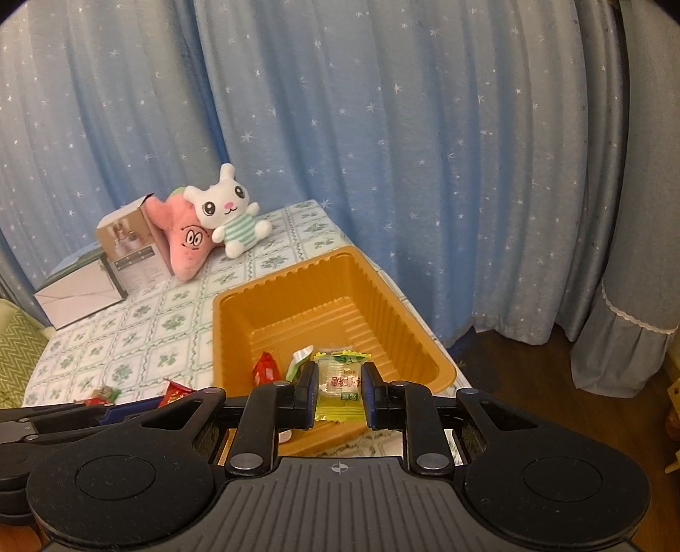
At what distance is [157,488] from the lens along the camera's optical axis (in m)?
0.04

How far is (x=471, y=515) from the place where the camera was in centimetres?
4.1

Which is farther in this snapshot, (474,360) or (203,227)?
(474,360)

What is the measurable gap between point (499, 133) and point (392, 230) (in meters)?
0.46

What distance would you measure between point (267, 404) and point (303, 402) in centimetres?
1.4

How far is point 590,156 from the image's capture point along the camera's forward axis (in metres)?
0.69

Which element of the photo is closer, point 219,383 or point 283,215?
point 219,383

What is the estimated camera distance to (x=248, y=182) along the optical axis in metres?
0.79

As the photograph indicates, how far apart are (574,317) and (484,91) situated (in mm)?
936

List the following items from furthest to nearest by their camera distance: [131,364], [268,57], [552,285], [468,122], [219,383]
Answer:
[552,285] > [468,122] > [268,57] > [131,364] > [219,383]

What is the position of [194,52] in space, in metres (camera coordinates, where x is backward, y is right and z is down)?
(-0.570, -0.365, -0.610)

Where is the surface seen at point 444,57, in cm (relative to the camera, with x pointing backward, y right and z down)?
(-63.3, 27.8, -62.3)

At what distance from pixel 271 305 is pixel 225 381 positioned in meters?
0.16

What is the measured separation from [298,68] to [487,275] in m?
0.94

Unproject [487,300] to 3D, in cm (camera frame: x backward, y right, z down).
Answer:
(-118.0, 59.4, 2.5)

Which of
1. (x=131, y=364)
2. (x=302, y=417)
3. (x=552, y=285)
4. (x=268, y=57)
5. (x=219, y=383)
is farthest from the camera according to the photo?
(x=552, y=285)

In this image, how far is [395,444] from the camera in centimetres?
27.8

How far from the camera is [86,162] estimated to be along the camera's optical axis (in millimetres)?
731

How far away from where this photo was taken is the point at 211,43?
55.2 cm

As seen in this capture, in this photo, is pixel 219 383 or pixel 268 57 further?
pixel 268 57

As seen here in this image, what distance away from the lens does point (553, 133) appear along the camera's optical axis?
69.1 cm

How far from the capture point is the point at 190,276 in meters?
0.61

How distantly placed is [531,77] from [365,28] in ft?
1.60
